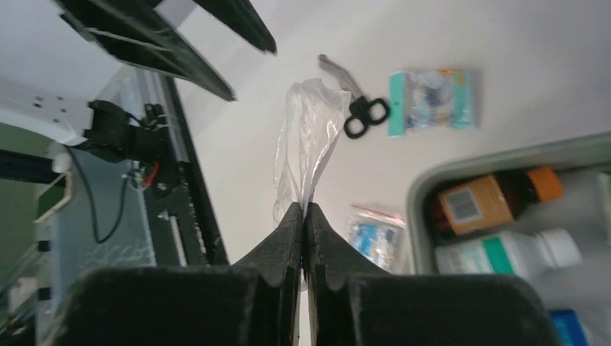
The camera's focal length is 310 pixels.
Before I do anything, I need to know how wide the brown bottle at x=482, y=203 is.
Options: 4.3 cm | 7.1 cm
4.3 cm
The teal-edged packet at x=431, y=94: how wide?
Options: 3.5 cm | 6.2 cm
6.2 cm
Work out how far the brown bottle at x=482, y=203 is from the camera's viewpoint.
Options: 12.4 cm | 26.2 cm | 5.9 cm | 55.5 cm
26.2 cm
